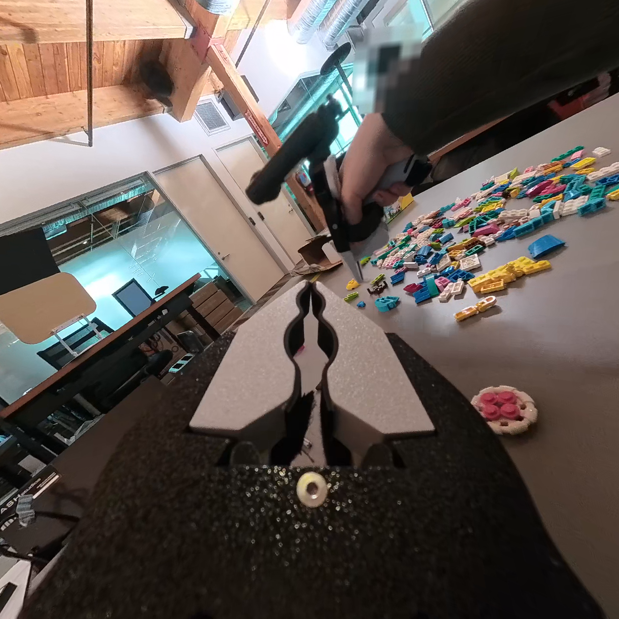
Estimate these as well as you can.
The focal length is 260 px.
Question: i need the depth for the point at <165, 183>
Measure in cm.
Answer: That's 382.0 centimetres.

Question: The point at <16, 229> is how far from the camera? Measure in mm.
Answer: Roughly 2815 millimetres.

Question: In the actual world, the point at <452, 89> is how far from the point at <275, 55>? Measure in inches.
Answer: It comes to 211.4 inches.

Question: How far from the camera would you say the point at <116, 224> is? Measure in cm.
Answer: That's 339.7 centimetres.

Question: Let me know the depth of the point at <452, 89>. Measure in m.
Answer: About 0.189 metres.

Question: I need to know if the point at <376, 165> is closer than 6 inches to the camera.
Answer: No.

